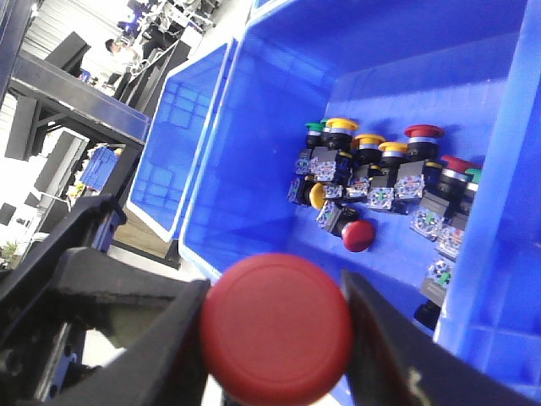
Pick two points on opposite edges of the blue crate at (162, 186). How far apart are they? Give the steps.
True size ≈ 31.3 cm
Edge pixels: (150, 225), (202, 58)
Size in pixels = √((202 - 150)² + (225 - 58)²) = 175 px
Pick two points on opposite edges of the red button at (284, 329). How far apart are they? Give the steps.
True size ≈ 3.5 cm
Edge pixels: (200, 329), (351, 329)
Size in pixels = 351 - 200 = 151 px
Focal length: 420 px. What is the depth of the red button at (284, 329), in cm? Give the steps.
Depth = focal length · true size / size in pixels = 420 · 3.5 / 151 = 9.7 cm
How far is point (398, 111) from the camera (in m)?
0.498
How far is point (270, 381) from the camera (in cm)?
8.8
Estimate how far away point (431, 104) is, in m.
0.456
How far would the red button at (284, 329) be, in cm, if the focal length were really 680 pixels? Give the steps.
Depth = focal length · true size / size in pixels = 680 · 3.5 / 151 = 15.8 cm
